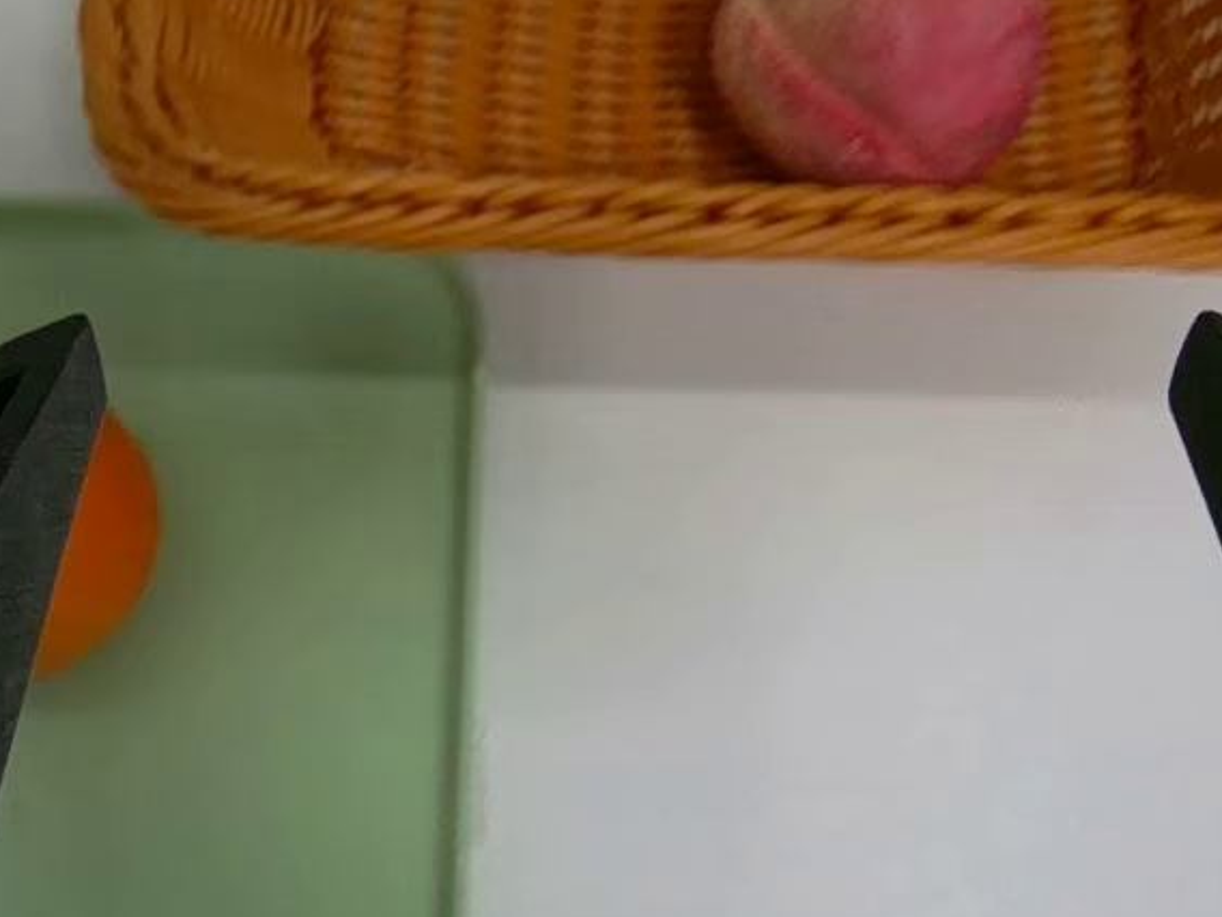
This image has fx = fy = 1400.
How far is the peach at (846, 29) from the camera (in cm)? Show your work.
Real size ≈ 7.5 cm
Edge pixels: (711, 29), (1048, 29)
Size in pixels = 1048 - 711 = 337 px
Depth = focal length · real size / size in pixels = 1400 · 7.5 / 337 = 31.2 cm
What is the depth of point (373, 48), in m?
0.37
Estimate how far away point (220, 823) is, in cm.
33.5
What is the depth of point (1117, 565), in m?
0.36
